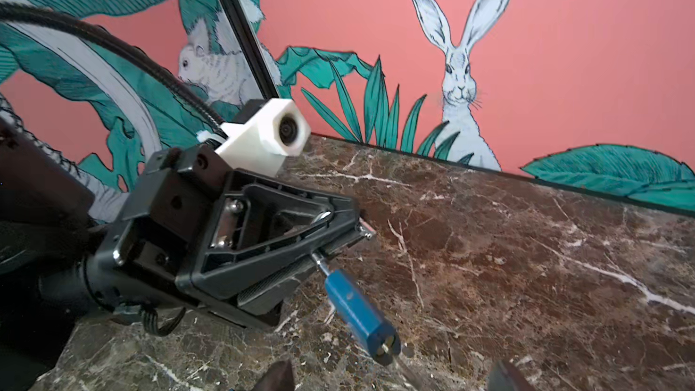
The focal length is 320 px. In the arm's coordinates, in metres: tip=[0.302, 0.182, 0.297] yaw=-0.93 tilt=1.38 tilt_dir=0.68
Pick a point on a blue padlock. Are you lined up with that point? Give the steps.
Blue padlock: at (361, 314)
Going straight down, the gripper lands: below the image
Error right in the image ≈ -0.012 m
Error up in the image ≈ 0.032 m
Image right, in the arm's axes = (cos(yaw), sin(yaw)) = (cos(-0.93), sin(-0.93)) = (0.598, -0.802)
Image up, in the arm's axes = (-sin(yaw), cos(yaw)) = (0.802, 0.598)
Move = error right * image right + error up * image up = -0.012 * (0.598, -0.802) + 0.032 * (0.802, 0.598) = (0.018, 0.029) m
Goal = tip + move = (0.302, 0.182) + (0.018, 0.029) = (0.320, 0.211) m
Distance to move = sqrt(0.018^2 + 0.029^2) = 0.034 m
Lined up (within 0.02 m)? 0.034 >= 0.02, so no
